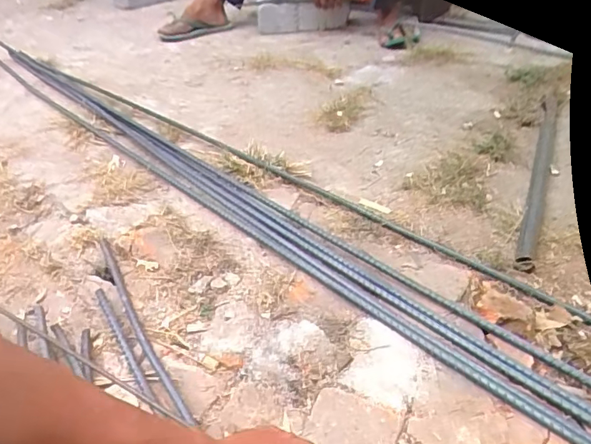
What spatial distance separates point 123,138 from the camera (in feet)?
3.34

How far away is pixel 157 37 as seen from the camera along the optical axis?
4.939ft

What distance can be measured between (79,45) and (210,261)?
104.0cm

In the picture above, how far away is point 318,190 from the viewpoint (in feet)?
2.90

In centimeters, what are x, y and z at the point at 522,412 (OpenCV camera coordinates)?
(24.1, 20.2, 52.0)

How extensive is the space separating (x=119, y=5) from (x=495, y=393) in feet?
5.46

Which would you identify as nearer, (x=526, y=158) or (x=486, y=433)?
(x=486, y=433)

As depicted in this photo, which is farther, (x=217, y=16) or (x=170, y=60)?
(x=217, y=16)

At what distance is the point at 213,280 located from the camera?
695 mm

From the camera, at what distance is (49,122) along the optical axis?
104.2cm

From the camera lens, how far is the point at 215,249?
29.67 inches

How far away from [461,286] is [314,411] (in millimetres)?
278

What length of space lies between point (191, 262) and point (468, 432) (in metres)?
0.43

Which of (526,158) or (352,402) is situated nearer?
(352,402)

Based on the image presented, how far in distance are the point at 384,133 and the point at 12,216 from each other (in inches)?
29.57

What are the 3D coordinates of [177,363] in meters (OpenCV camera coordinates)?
(-0.142, 0.169, 0.588)

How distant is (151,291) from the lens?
0.69 meters

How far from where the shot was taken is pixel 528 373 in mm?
553

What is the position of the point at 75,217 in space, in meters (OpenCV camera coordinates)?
(-0.368, -0.008, 0.818)

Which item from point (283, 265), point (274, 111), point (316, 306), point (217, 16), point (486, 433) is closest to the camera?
point (486, 433)

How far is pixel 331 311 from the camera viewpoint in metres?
0.65

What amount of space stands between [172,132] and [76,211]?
300 mm

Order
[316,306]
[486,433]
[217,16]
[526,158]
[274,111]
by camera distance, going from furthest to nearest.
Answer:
1. [217,16]
2. [274,111]
3. [526,158]
4. [316,306]
5. [486,433]
